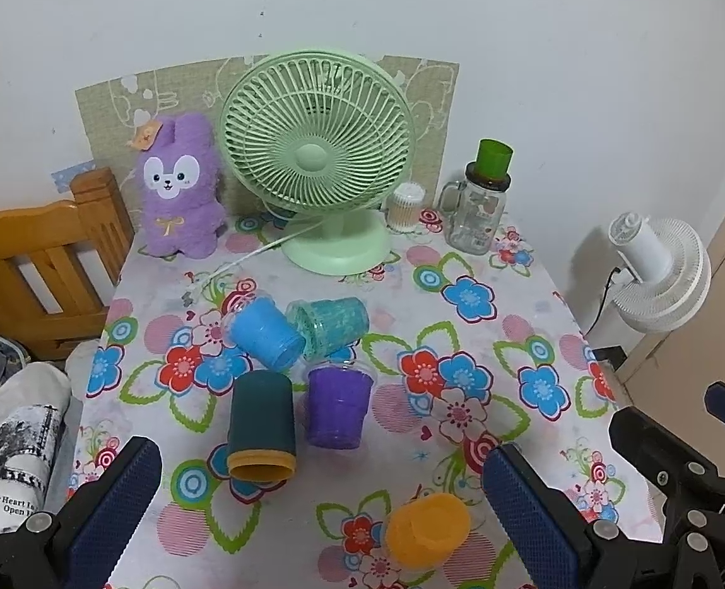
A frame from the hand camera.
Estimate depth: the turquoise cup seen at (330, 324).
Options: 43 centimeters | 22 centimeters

43 centimeters

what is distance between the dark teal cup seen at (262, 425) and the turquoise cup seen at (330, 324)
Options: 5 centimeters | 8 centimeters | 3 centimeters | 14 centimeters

14 centimeters

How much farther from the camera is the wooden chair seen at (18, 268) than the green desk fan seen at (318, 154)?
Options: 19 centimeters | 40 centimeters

19 centimeters

